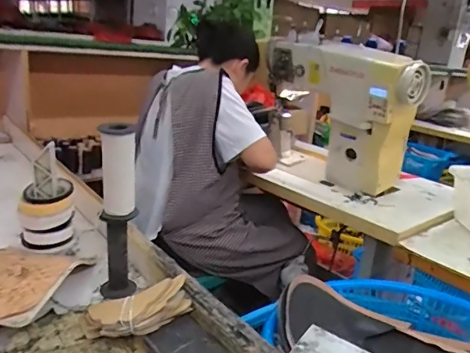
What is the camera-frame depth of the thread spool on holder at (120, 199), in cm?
72.3
